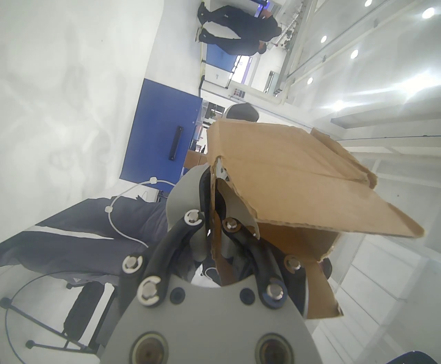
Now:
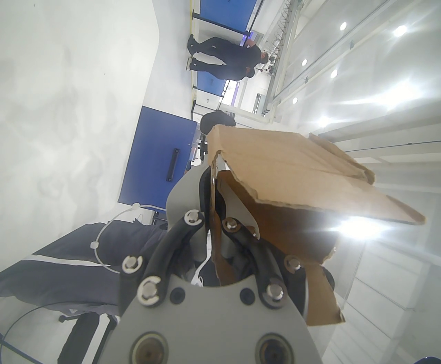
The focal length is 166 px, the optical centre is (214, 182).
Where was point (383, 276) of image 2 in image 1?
[379, 266]
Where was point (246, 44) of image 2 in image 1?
[261, 14]
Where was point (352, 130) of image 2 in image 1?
[367, 117]
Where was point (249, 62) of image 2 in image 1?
[264, 36]
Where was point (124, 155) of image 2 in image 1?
[126, 130]
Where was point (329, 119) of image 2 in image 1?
[344, 104]
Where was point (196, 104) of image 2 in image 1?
[204, 80]
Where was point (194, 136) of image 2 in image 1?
[198, 113]
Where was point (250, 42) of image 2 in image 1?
[266, 12]
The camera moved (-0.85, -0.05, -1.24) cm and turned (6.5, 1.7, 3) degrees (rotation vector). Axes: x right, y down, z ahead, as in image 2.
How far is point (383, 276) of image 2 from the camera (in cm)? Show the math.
In image 1: (379, 266)
Lens distortion: too large to triangulate
Estimated depth ≈ 376.1 cm
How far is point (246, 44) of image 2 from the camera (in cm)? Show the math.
In image 1: (261, 14)
Lens distortion: too large to triangulate
Estimated depth ≈ 339.0 cm
